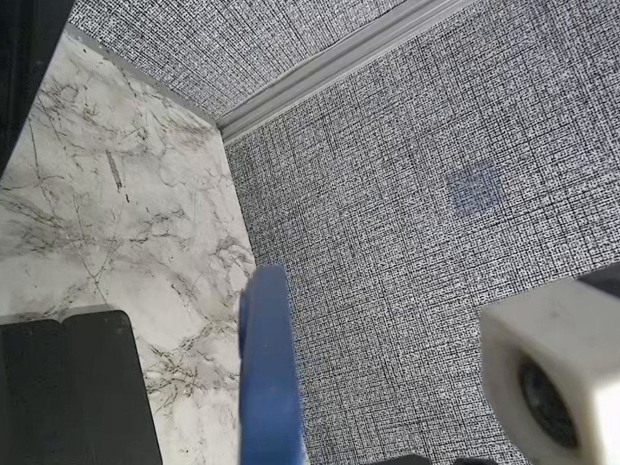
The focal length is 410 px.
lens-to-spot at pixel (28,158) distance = 13.3 in
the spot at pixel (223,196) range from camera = 26.2 in
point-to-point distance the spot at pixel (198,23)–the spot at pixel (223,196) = 9.0 in
